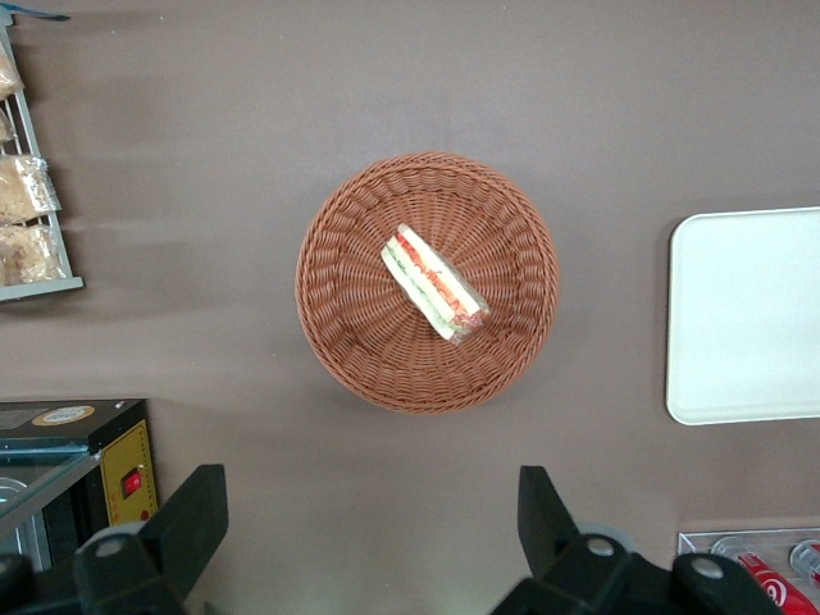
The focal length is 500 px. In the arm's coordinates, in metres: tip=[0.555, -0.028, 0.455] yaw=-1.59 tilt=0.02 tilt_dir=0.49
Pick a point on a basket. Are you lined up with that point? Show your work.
Basket: at (368, 333)
Where the gripper would land: (405, 304)
Gap right in the image ~ -0.046 m
Gap up in the image ~ -0.036 m
Image right, in the arm's axes = (cos(yaw), sin(yaw)) = (cos(-1.59), sin(-1.59)) = (-0.019, -1.000)
Image up, in the arm's axes = (-sin(yaw), cos(yaw)) = (1.000, -0.019)
Move = gap right * image right + gap up * image up = -0.046 * (-0.019, -1.000) + (-0.036) * (1.000, -0.019) = (-0.035, 0.047) m
New position = tip + move = (0.555, -0.028) + (-0.035, 0.047) = (0.520, 0.019) m
Distance to move = sqrt((-0.035)**2 + 0.047**2) = 0.059 m
Lined up (within 0.02 m)? 0.059 >= 0.02, so no
